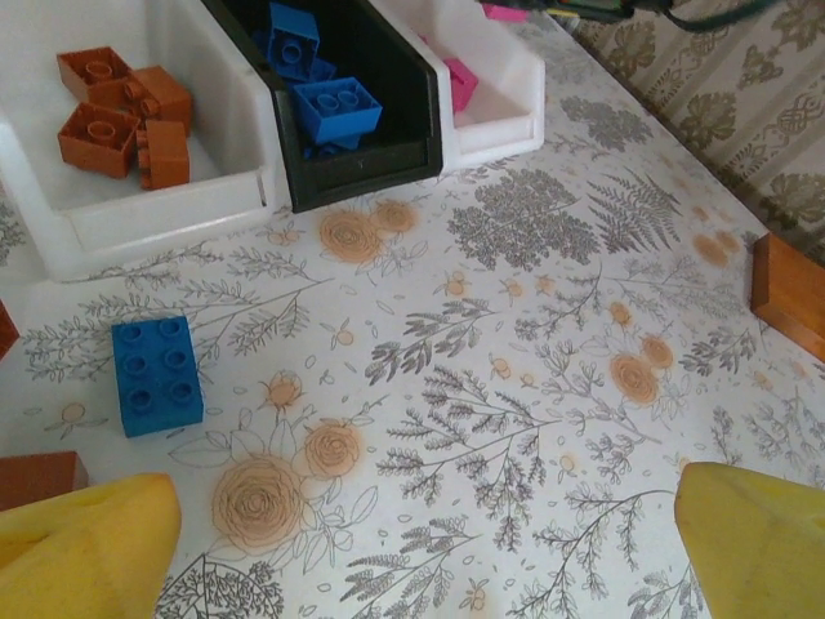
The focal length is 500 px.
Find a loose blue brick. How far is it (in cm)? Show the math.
Position in the image: (155, 374)
Edge pixels: (150, 320), (164, 430)
Size in the image = √((164 - 150)² + (430 - 320)²) = 111 px
Physical size ≈ 5.0 cm
Distance from the camera = focal length · physical size / size in the image = 500 · 5.0 / 111 = 22.5 cm
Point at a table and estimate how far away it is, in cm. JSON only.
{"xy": [542, 374], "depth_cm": 32.4}
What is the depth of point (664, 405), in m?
0.348
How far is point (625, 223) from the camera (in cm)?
45.9
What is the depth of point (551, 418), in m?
0.307
